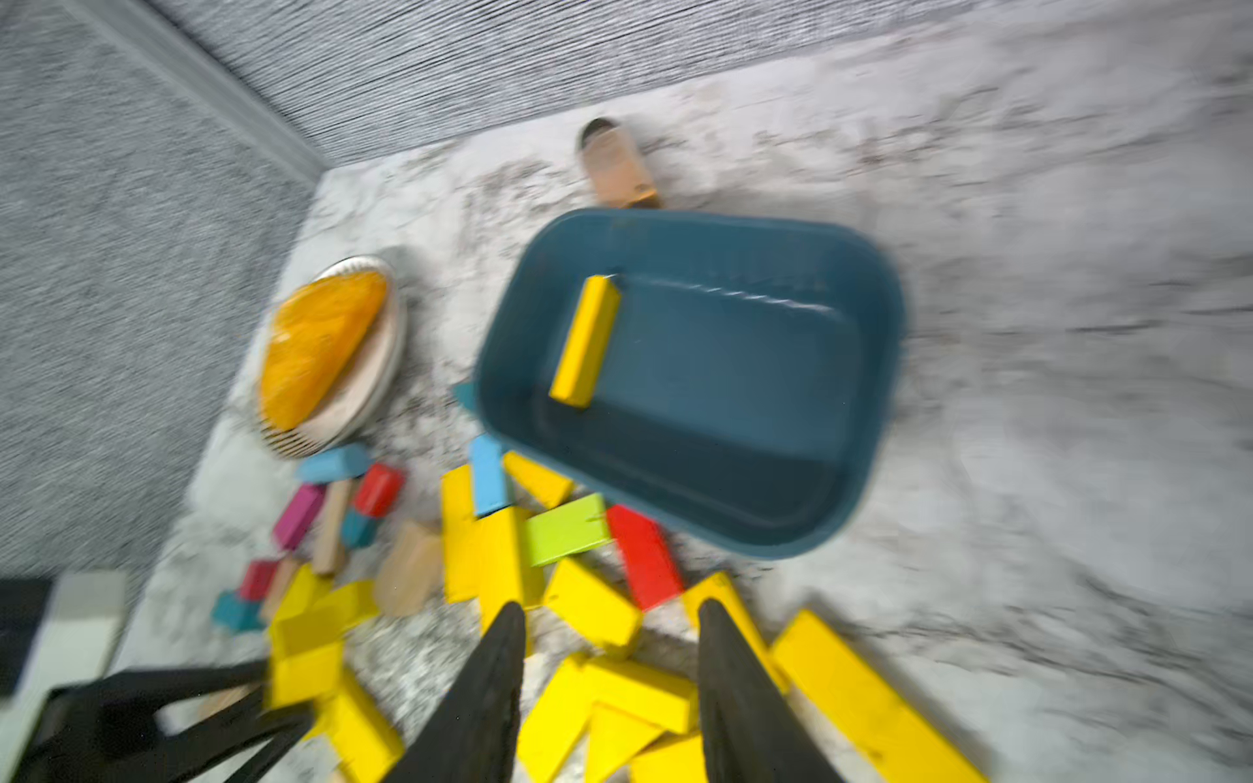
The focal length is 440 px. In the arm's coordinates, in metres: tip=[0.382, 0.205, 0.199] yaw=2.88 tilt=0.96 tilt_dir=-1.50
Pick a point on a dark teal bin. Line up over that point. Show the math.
Dark teal bin: pixel (728, 428)
Going straight down, the gripper lands at: (750, 607)
Error right in the picture ~ -0.001 m
Error up in the picture ~ 0.097 m
Picture right, in the arm's axes = (cos(yaw), sin(yaw)) = (cos(2.88), sin(2.88)) = (-0.966, 0.259)
Picture up, in the arm's axes = (-sin(yaw), cos(yaw)) = (-0.259, -0.966)
Move = error right * picture right + error up * picture up = -0.001 * (-0.966, 0.259) + 0.097 * (-0.259, -0.966) = (-0.024, -0.094) m
Goal = tip + move = (0.382, 0.205) + (-0.024, -0.094) = (0.358, 0.111) m
Length of the move = sqrt((-0.024)**2 + (-0.094)**2) = 0.097 m
Lined up to begin with (within 0.02 m)? 0.097 >= 0.02, so no
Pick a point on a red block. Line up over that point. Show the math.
Red block: pixel (385, 479)
Going straight down, the gripper lands at: (750, 607)
Error right in the picture ~ -0.288 m
Error up in the picture ~ 0.087 m
Picture right, in the arm's axes = (cos(yaw), sin(yaw)) = (cos(2.88), sin(2.88)) = (-0.966, 0.259)
Picture up, in the arm's axes = (-sin(yaw), cos(yaw)) = (-0.259, -0.966)
Move = error right * picture right + error up * picture up = -0.288 * (-0.966, 0.259) + 0.087 * (-0.259, -0.966) = (0.256, -0.159) m
Goal = tip + move = (0.382, 0.205) + (0.256, -0.159) = (0.638, 0.046) m
Length of the move = sqrt(0.256**2 + (-0.159)**2) = 0.301 m
Lined up to begin with (within 0.02 m)? 0.301 >= 0.02, so no
